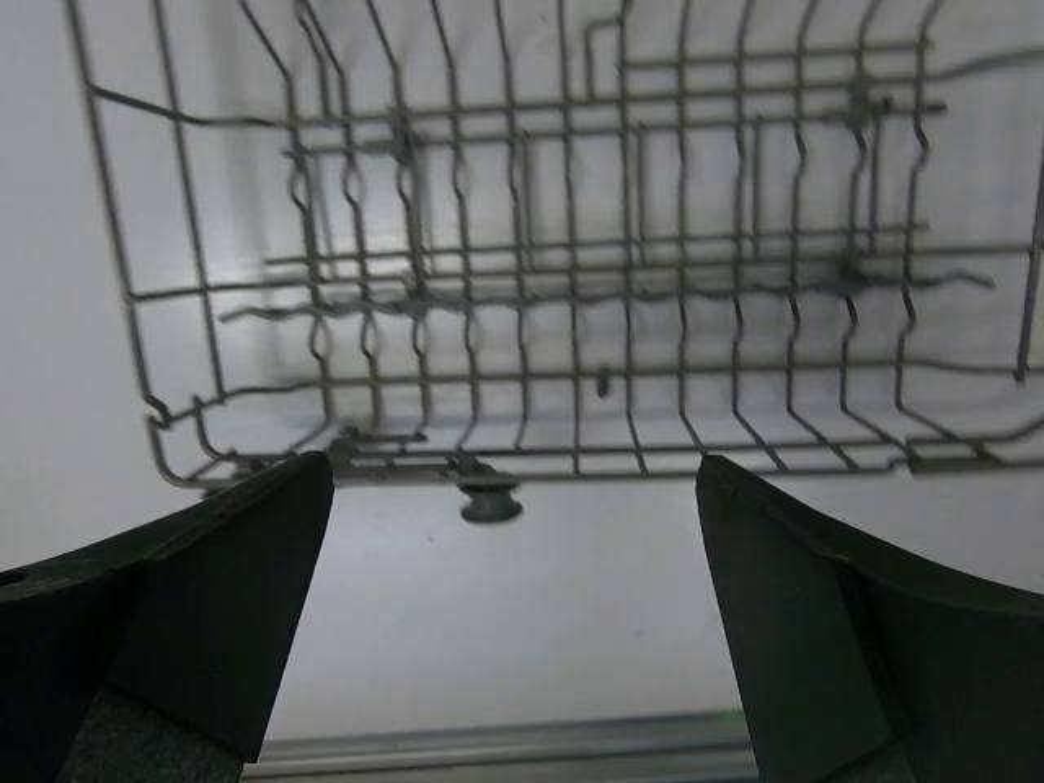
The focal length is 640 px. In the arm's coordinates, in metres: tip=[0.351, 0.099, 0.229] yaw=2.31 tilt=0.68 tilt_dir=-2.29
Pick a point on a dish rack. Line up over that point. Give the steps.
Dish rack: at (578, 240)
Where the gripper would land: (563, 349)
Error right in the image ≈ 0.007 m
Error up in the image ≈ 0.058 m
Image right, in the arm's axes = (cos(yaw), sin(yaw)) = (cos(2.31), sin(2.31)) = (-0.674, 0.739)
Image up, in the arm's axes = (-sin(yaw), cos(yaw)) = (-0.739, -0.674)
Move = error right * image right + error up * image up = 0.007 * (-0.674, 0.739) + 0.058 * (-0.739, -0.674) = (-0.048, -0.034) m
Target = tip + move = (0.351, 0.099) + (-0.048, -0.034) = (0.303, 0.065) m
Length of the move = sqrt((-0.048)^2 + (-0.034)^2) = 0.059 m
Lined up before the move (within 0.02 m)? 0.059 >= 0.02, so no
